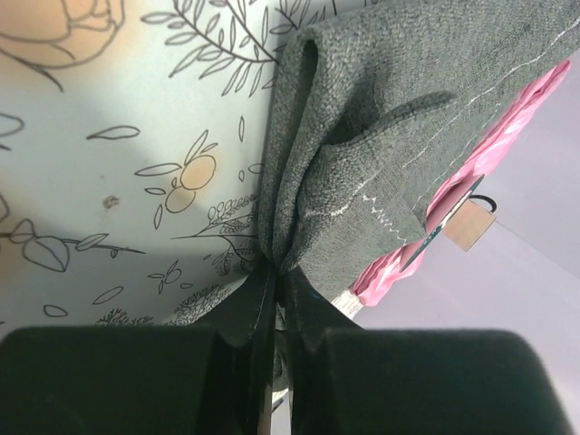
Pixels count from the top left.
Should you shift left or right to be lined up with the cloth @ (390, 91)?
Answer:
Right.
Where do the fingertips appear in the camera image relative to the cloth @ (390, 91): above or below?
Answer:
Below.
